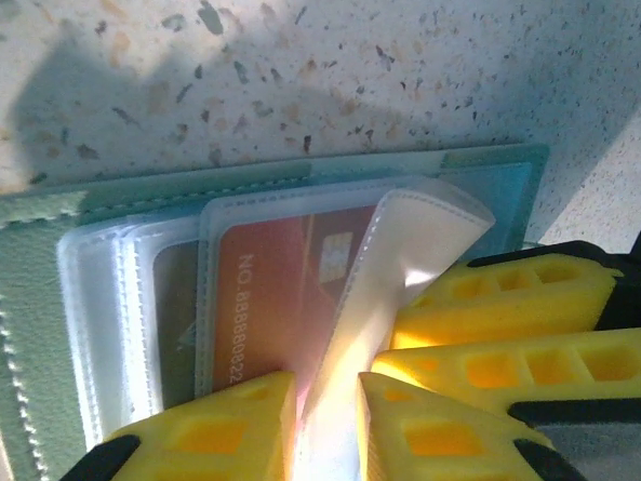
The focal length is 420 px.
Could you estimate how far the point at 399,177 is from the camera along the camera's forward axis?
0.104 m

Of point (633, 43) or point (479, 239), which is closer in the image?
point (479, 239)

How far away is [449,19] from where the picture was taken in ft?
0.324

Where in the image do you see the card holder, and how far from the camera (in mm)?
[23,305], 62 mm

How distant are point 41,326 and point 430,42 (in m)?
0.097

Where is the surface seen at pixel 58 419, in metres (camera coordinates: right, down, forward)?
(-0.046, 0.031, 0.073)

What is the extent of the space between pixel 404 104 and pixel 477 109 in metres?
0.032

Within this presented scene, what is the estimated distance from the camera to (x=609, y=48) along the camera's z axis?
0.160 metres

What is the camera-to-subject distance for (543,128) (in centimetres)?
15.0

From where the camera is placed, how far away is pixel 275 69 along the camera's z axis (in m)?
0.075

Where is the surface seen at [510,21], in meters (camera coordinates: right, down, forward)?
(0.052, -0.060, 0.114)

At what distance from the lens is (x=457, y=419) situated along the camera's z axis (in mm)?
69

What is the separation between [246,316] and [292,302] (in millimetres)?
11

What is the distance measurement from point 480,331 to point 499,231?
0.164 ft

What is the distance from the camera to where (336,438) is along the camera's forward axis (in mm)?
124

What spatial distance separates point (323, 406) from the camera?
11.3 centimetres

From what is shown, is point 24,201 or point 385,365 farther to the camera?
point 385,365

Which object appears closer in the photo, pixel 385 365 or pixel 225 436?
pixel 225 436
